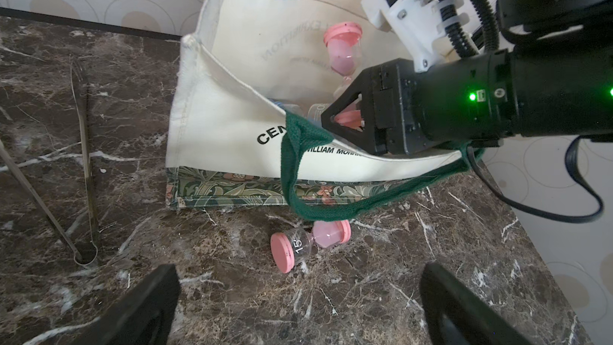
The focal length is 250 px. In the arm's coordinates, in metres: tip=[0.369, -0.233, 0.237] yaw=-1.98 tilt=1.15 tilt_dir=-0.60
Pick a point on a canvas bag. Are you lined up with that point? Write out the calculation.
Canvas bag: pixel (253, 56)
Spot straight below the gripper: (213, 317)
Gap right in the image ≈ -0.019 m (measured in the arm's xy plane; from this camera angle, the point appears right of the landing spot)
Gap up in the image ≈ 0.224 m
Image right, in the arm's axes = (cos(yaw), sin(yaw)) = (cos(-1.98), sin(-1.98)) = (-0.398, -0.917)
Image up, in the arm's axes = (-sin(yaw), cos(yaw)) = (0.917, -0.398)
Move = gap right × image right + gap up × image up = -0.019 × (-0.398, -0.917) + 0.224 × (0.917, -0.398) = (0.213, -0.072) m
Goal = tip + move = (0.369, -0.233) + (0.213, -0.072) = (0.582, -0.305) m
Length of the move = √(0.213² + (-0.072)²) = 0.225 m
Lined up (within 0.02 m)? 0.225 ≥ 0.02, so no
